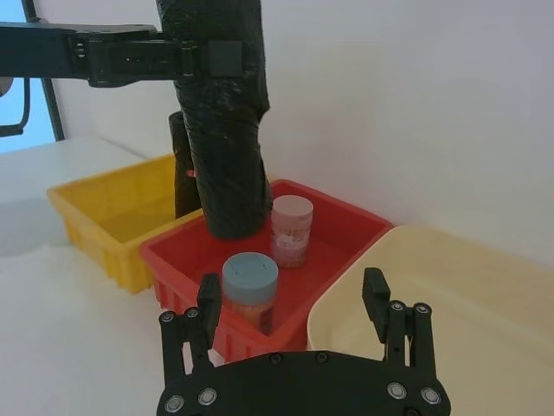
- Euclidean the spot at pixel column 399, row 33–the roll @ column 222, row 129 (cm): 25.0
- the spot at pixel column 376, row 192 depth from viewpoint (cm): 43.7
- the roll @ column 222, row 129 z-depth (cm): 20.8
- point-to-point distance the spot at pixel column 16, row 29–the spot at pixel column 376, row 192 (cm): 37.7
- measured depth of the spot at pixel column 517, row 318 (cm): 36.9
